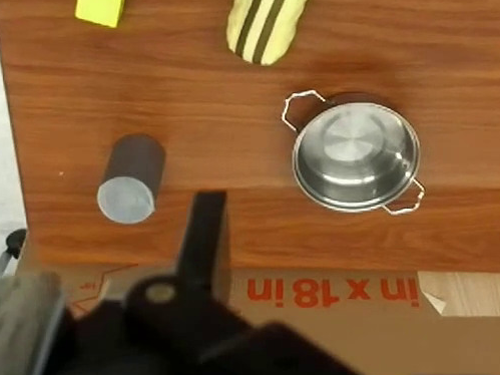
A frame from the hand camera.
### A card covers exactly one half of the image, left or right. Which half must it be if the grey cylinder at (135, 165) is hidden?
Left

### If this image were a map with north pointing down, which of the yellow block at (100, 0) or the grey cylinder at (135, 165) would lie further north?
The grey cylinder

